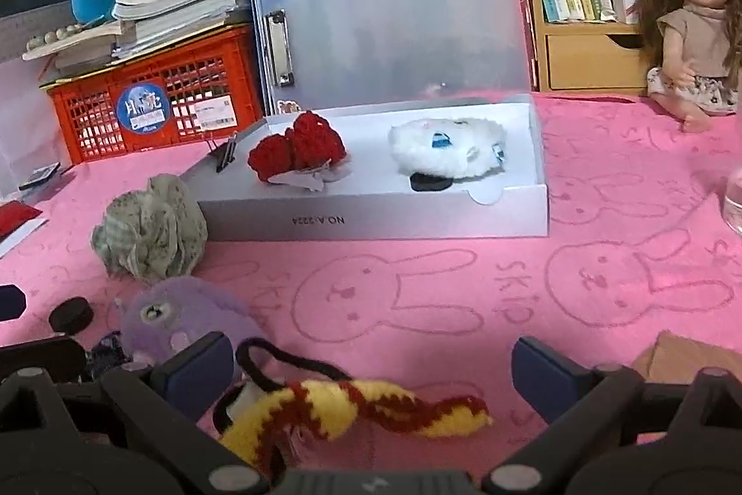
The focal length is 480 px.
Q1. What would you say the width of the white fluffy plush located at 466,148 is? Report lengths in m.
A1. Close to 0.043 m.

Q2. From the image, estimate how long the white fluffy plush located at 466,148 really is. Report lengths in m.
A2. Roughly 0.086 m at its longest.

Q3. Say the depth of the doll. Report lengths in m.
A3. Maybe 0.397 m.

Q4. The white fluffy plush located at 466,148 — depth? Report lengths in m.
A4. The camera is 0.337 m from the white fluffy plush located at 466,148.

